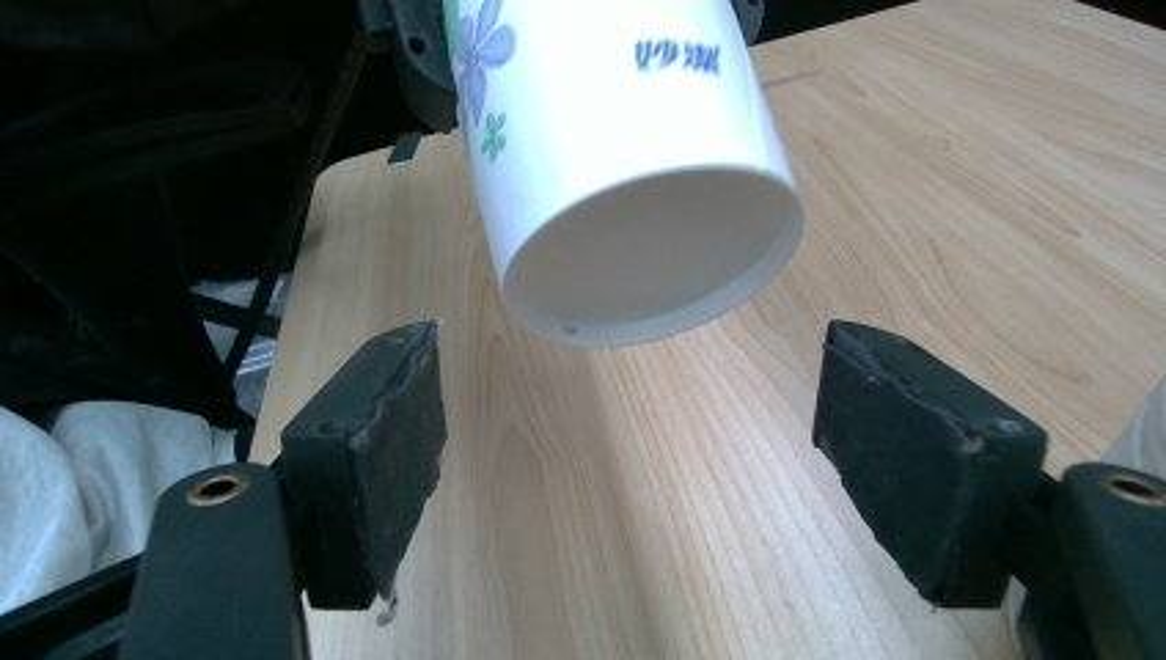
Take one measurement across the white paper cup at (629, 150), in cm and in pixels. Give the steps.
True span ~ 5.1 cm
Edges: (475, 188), (772, 116)
Apparent span = sqrt((772 - 475)**2 + (188 - 116)**2) = 306 px
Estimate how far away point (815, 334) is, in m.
0.271
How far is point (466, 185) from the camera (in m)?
0.427
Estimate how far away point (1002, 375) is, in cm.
23.8
